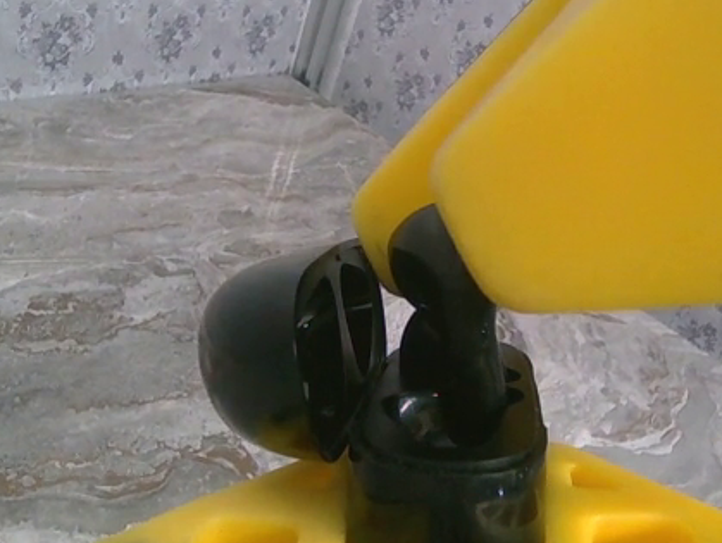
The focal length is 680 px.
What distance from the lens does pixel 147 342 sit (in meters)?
0.396

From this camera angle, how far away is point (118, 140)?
21.76 inches

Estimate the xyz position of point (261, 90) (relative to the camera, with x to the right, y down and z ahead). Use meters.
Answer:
(-0.104, -0.191, 0.717)

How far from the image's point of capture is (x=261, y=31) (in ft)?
2.470

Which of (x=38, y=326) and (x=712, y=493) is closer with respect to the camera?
(x=38, y=326)

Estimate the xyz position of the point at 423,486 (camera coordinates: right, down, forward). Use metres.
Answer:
(0.006, 0.019, 0.062)

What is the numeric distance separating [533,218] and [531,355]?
45.9cm

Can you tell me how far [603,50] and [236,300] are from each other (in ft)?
0.142

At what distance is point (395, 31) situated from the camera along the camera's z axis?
76.2cm

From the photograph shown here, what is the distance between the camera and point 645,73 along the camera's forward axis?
0.043 meters

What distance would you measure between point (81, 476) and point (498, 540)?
0.300 m

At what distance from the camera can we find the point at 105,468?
328 millimetres

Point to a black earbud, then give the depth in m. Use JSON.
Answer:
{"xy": [445, 318], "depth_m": 0.066}

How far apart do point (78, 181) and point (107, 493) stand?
25.3 centimetres

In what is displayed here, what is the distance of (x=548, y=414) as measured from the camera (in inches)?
17.49

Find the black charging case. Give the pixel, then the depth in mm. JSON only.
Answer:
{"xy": [445, 509], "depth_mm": 62}

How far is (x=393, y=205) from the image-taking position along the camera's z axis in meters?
0.086

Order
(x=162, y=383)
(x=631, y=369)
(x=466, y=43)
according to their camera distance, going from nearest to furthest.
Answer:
(x=162, y=383) → (x=631, y=369) → (x=466, y=43)

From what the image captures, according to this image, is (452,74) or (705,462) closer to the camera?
(705,462)
